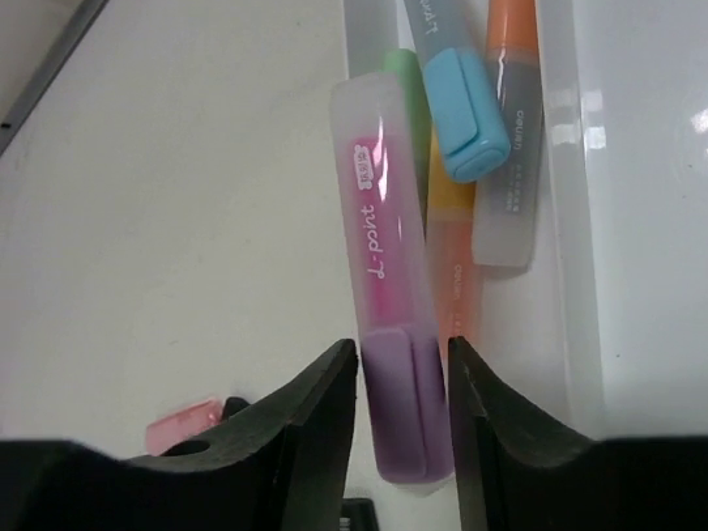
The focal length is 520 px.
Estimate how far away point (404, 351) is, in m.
0.134
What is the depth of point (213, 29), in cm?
32.2
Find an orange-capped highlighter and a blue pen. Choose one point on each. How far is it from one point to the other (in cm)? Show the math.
Orange-capped highlighter: at (453, 272), depth ≈ 20.5 cm
Blue pen: at (474, 144), depth ≈ 17.1 cm
Difference in the image plane ≈ 4.2 cm
Depth difference = 20.5 - 17.1 = 3.4 cm
Straight-line distance = sqrt(difference in the image plane^2 + depth difference^2) = sqrt(4.2^2 + 3.4^2) = 5.4 cm
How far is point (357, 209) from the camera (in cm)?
13.7
